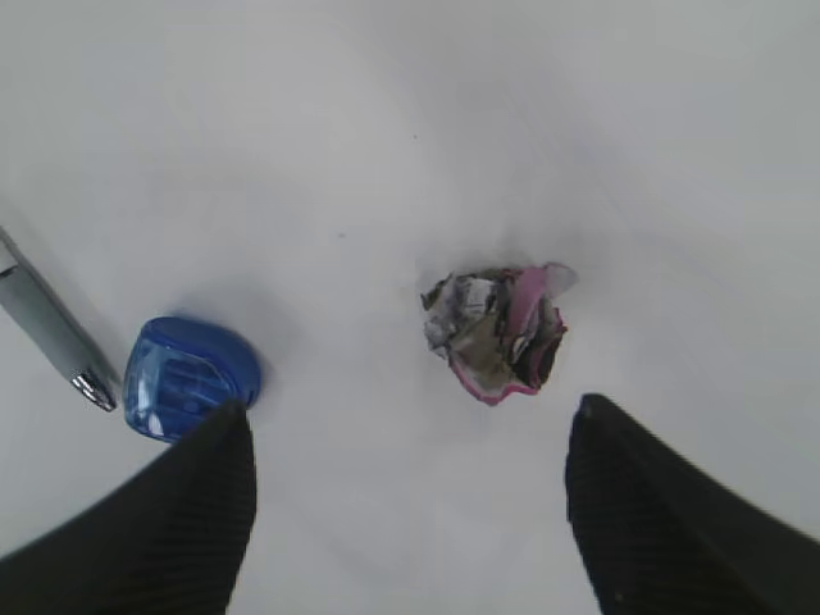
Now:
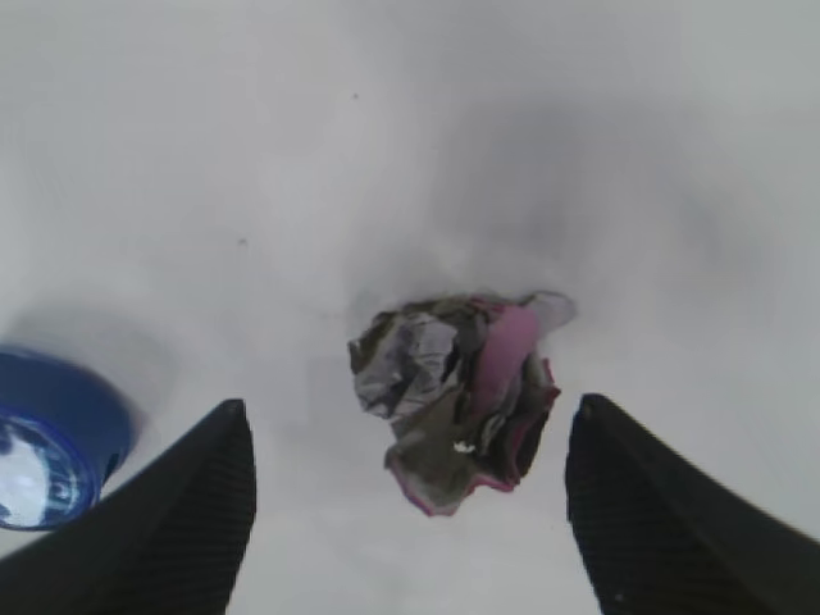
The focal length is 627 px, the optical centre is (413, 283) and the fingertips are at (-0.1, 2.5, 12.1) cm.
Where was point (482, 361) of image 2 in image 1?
[511, 307]
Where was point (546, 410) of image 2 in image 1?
[557, 338]
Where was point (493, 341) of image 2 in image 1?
[518, 289]
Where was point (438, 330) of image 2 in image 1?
[480, 284]
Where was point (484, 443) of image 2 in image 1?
[515, 356]
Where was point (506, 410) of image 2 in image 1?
[529, 335]
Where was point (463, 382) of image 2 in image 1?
[499, 311]
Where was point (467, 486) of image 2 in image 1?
[503, 385]
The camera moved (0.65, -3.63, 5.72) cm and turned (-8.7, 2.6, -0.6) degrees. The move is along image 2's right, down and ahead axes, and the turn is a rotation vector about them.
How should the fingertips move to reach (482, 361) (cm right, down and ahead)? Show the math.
Same point in image 1: (511, 307)
Lens distortion: small
With the camera's turn undone = (511, 307) rotated by (8.7, -2.6, 0.6) degrees = (483, 212)
Shift in y = 212 - 361 = -149 px
Pixels from centre = 212 - 283 = -71 px
Depth = (focal length * move down - pixels from centre * move ahead) / shift = (627 * (-3.63) - (-71) * 5.72) / (-149) = (-2276.01 - (-406.12)) / (-149) = -1869.89 / (-149) = 12.5 cm
Right of the camera = (x - centre x) * depth / focal length = (482 - 413) * 12.5 / 627 = 1.4 cm
Down from the camera = (y - centre y) * depth / focal length = (361 - 283) * 12.5 / 627 = 1.6 cm
From the fingertips = (right, down, depth) - fingertips = (1.4, 1.6, 12.5) - (-0.1, 2.5, 12.1) = (1.5, -0.9, 0.4) cm
Would closing now pinch that exact spot? maybe
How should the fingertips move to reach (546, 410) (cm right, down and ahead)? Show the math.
Same point in image 1: (557, 338)
Lens distortion: small
With the camera's turn undone = (557, 338) rotated by (8.7, -2.6, 0.6) degrees = (527, 244)
Shift in y = 244 - 410 = -166 px
Pixels from centre = 244 - 283 = -39 px
Depth = (focal length * move down - pixels from centre * move ahead) / shift = (627 * (-3.63) - (-39) * 5.72) / (-166) = (-2276.01 - (-223.08)) / (-166) = -2052.93 / (-166) = 12.4 cm
Right of the camera = (x - centre x) * depth / focal length = (546 - 413) * 12.4 / 627 = 2.6 cm
Down from the camera = (y - centre y) * depth / focal length = (410 - 283) * 12.4 / 627 = 2.5 cm
From the fingertips = (right, down, depth) - fingertips = (2.6, 2.5, 12.4) - (-0.1, 2.5, 12.1) = (2.7, 0.0, 0.3) cm
Would closing now pinch that exact spot? maybe
